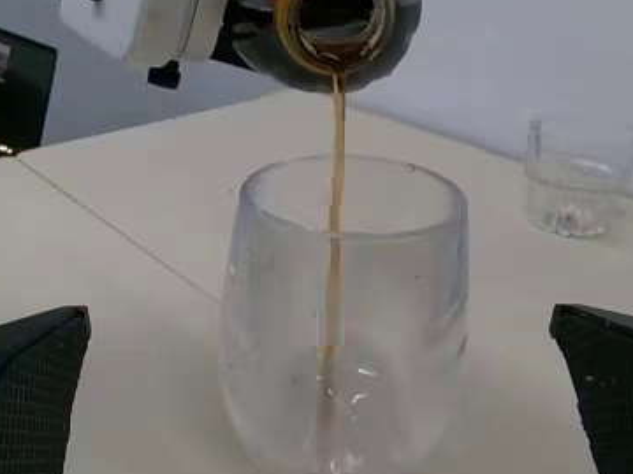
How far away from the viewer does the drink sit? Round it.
19 cm.

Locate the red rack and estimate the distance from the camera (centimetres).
There isn't a red rack in this view.

